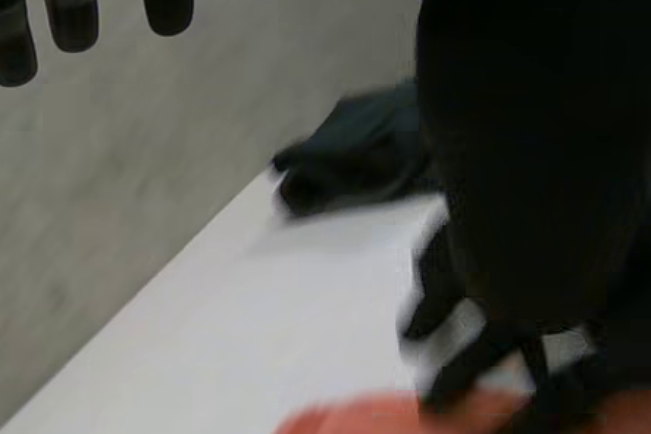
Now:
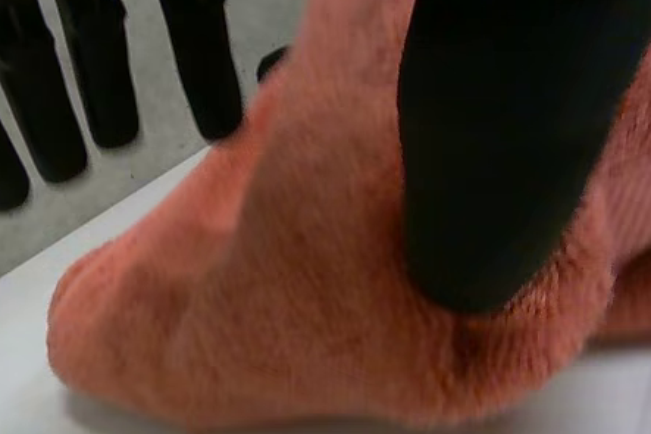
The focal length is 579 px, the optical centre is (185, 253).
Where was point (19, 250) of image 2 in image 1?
[90, 325]
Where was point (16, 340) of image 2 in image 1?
[126, 429]
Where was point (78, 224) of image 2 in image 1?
[133, 293]
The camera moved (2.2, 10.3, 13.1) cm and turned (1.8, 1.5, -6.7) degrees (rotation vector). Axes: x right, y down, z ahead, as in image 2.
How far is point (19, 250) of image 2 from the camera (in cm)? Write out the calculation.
Same point in image 1: (90, 325)
Lens distortion: small
Corrected for the turn = (90, 325) rotated by (-1.8, -1.5, 6.7) degrees = (65, 331)
Disparity in y = 331 - 250 = 81 px
Pixels from centre = 331 - 253 = 78 px
Depth = (focal length * move down - pixels from centre * move ahead) / disparity = (579 * 10.3 - 78 * 13.1) / 81 = (5963.7 - 1021.8) / 81 = 4941.9 / 81 = 61.0 cm
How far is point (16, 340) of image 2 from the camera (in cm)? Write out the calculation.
Same point in image 1: (126, 429)
Lens distortion: small
Corrected for the turn = (126, 429) rotated by (-1.8, -1.5, 6.7) degrees = (89, 441)
Disparity in y = 441 - 340 = 101 px
Pixels from centre = 441 - 253 = 188 px
Depth = (focal length * move down - pixels from centre * move ahead) / disparity = (579 * 10.3 - 188 * 13.1) / 101 = (5963.7 - 2462.8) / 101 = 3500.9 / 101 = 34.7 cm
